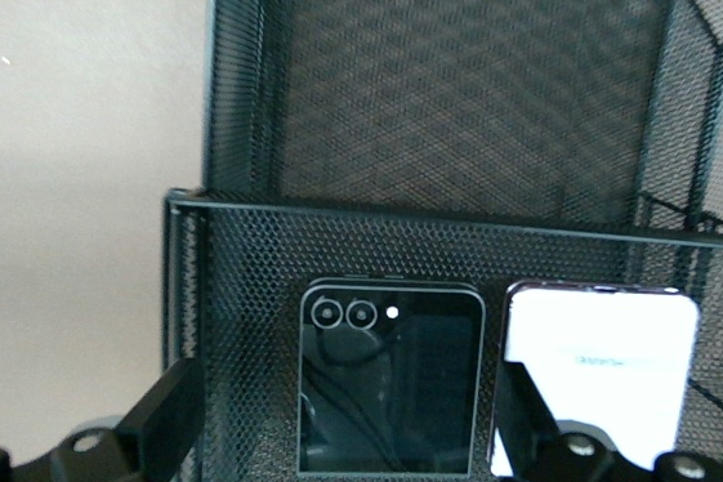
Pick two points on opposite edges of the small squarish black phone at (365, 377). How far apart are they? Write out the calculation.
Physical size ≈ 7.5 cm
Endpoints: (298, 377), (476, 377)
Apparent size = 476 - 298 = 178 px
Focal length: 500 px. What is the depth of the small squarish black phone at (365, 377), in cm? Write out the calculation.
Depth = focal length * physical size / apparent size = 500 * 7.5 / 178 = 21.1 cm
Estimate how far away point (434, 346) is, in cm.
20.7
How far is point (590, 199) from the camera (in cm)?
33.0
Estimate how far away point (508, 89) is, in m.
0.317
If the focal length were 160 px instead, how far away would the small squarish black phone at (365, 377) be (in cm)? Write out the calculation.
Depth = focal length * physical size / apparent size = 160 * 7.5 / 178 = 6.7 cm
